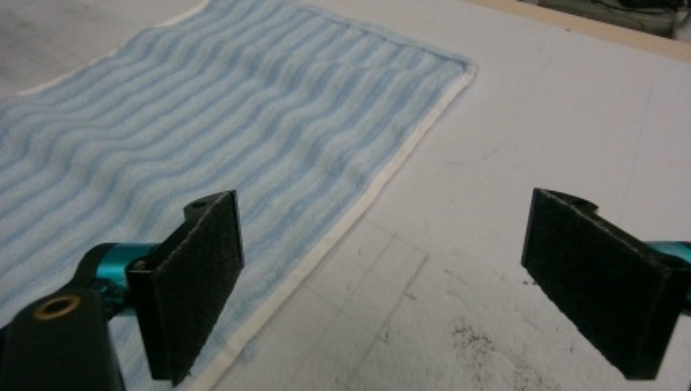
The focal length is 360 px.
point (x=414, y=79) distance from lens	10.4in
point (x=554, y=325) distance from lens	6.1in
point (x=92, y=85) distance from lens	10.6in
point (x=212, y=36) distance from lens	12.1in
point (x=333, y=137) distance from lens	9.0in
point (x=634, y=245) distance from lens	2.7in
